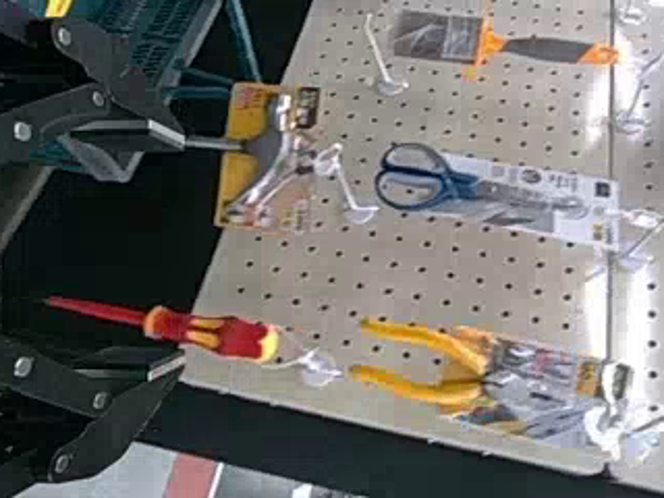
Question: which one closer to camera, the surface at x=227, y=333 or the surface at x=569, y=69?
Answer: The surface at x=227, y=333

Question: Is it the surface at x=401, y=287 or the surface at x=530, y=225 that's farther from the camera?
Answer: The surface at x=401, y=287

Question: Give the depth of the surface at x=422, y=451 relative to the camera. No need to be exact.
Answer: 405 millimeters

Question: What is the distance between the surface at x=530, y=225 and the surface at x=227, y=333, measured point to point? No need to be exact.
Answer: 255 millimeters

